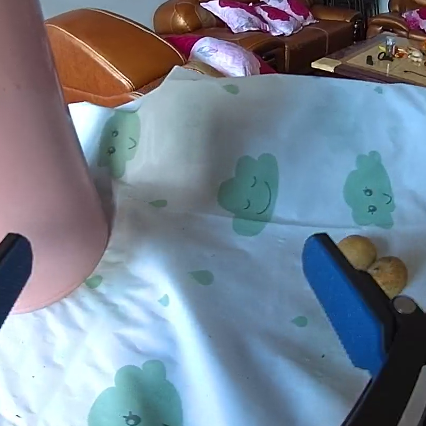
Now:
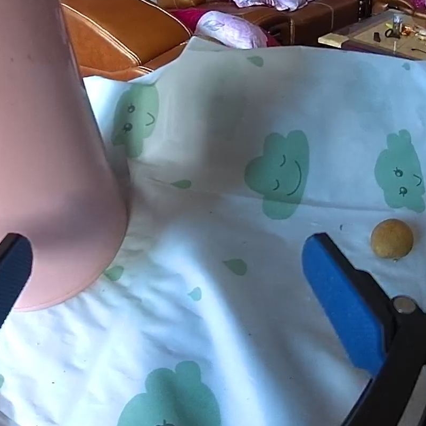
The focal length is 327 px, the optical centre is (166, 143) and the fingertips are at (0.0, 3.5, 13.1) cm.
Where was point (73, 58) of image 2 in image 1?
[59, 88]
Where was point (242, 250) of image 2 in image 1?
[209, 262]
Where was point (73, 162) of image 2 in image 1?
[58, 179]
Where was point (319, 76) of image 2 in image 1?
[291, 103]
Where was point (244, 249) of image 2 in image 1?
[212, 262]
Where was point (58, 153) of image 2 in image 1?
[45, 171]
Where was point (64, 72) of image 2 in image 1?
[50, 100]
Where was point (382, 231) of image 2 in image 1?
[344, 247]
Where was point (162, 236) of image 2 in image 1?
[137, 250]
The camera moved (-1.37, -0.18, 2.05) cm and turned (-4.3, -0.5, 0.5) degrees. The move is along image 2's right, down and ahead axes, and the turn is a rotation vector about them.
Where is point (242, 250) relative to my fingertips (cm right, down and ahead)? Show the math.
Match in image 1: (209, 262)
Lens distortion: small
Corrected for the turn = (209, 262) rotated by (4.3, 0.5, -0.5) degrees = (212, 235)
Parallax in x = 212 - 242 = -30 px
Pixels from centre = 212 - 166 = 46 px
Depth = (focal length * move right - pixels from centre * move ahead) / parallax = (327 * (-1.37) - 46 * 2.05) / (-30) = (-447.99 - 94.3) / (-30) = -542.29 / (-30) = 18.1 cm
Right of the camera ~ 4.5 cm
Down from the camera ~ 6.3 cm
Offset = (right, down, depth) - fingertips = (4.5, 6.3, 18.1) - (0.0, 3.5, 13.1) = (4.5, 2.8, 5.0) cm
If I closed now, would that point be between the fingertips? no
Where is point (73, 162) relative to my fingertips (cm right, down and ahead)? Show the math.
Match in image 1: (58, 179)
Lens distortion: too large to triangulate
Estimated depth ~ 16.0 cm
Right of the camera ~ -4.7 cm
Down from the camera ~ 0.9 cm
Offset = (right, down, depth) - fingertips = (-4.7, 0.9, 16.0) - (0.0, 3.5, 13.1) = (-4.7, -2.6, 2.9) cm
If I closed now, would that point be between the fingertips? no
